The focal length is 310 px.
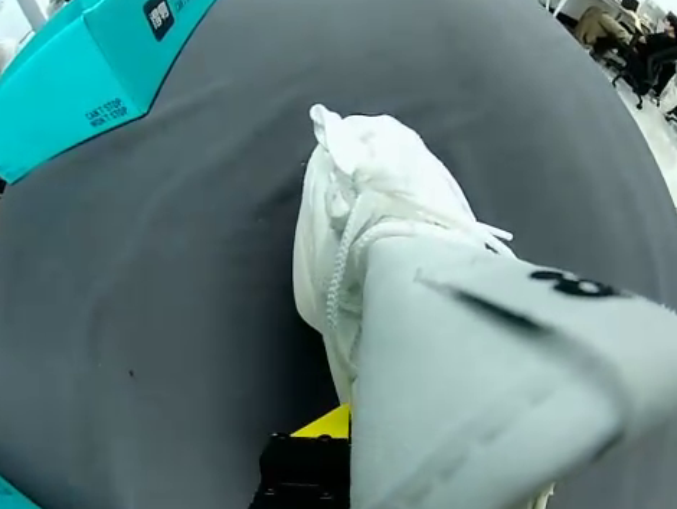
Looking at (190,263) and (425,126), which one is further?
(425,126)

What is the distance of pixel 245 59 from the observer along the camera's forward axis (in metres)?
0.259

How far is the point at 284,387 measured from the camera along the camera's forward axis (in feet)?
0.537

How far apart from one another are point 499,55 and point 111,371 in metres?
0.494

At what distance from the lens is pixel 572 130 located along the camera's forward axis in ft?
0.782

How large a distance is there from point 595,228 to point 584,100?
21.3 centimetres

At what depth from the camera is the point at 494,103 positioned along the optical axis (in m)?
0.241

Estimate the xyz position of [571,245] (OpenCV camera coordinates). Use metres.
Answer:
(0.186, -0.013, 0.193)

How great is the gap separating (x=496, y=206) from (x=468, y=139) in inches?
2.54

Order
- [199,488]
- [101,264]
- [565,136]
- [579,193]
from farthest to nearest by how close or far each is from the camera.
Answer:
[565,136]
[579,193]
[101,264]
[199,488]

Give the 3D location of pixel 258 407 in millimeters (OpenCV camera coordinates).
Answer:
(-49, 88, 159)

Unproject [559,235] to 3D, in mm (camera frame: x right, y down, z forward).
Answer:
(174, -20, 196)

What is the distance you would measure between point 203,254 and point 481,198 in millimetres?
199

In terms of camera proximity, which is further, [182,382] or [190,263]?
[190,263]

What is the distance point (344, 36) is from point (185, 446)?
0.392 metres

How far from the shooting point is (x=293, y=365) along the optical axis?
16.8cm

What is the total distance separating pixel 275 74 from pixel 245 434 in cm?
29.2

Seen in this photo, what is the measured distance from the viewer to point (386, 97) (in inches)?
9.29

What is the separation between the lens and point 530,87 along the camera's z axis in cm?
25.7

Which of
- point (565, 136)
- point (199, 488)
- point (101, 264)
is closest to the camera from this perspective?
point (199, 488)

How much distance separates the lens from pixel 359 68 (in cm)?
25.0

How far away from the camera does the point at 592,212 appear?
8.05 inches
